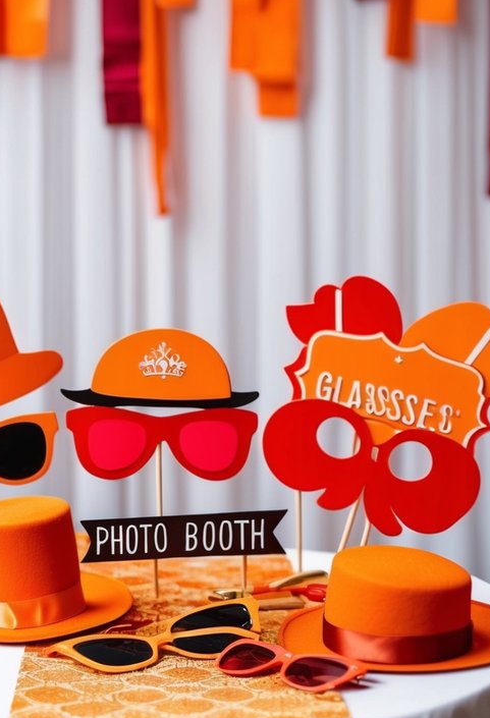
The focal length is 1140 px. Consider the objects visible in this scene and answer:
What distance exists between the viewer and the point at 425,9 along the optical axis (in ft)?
10.5

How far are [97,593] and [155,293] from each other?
171 centimetres

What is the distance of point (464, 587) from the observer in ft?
4.58

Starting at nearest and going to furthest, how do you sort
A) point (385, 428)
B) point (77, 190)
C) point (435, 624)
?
point (435, 624), point (385, 428), point (77, 190)

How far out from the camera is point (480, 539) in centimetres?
353

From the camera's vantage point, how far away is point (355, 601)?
138cm

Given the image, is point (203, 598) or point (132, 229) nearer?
point (203, 598)

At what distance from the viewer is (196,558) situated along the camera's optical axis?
188 cm

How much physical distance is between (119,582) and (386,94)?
6.58 feet

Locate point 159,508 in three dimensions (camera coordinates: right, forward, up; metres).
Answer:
(-0.13, 1.70, -0.22)

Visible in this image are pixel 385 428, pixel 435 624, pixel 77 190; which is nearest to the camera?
pixel 435 624

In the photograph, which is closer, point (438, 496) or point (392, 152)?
point (438, 496)

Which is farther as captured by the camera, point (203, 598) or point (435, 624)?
point (203, 598)

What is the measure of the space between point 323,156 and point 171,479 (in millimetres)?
1036

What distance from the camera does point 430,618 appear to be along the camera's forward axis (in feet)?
4.50

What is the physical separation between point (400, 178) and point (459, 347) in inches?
69.9

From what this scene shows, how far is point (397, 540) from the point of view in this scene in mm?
3495

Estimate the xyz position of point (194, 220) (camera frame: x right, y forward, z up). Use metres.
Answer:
(-0.15, 3.28, 0.40)

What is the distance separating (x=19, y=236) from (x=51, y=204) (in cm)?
13

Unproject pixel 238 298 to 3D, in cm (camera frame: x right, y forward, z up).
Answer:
(-2, 335, 18)

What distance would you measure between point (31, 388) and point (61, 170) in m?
1.64

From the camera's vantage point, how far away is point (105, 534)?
60.7 inches

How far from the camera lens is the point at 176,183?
10.7ft
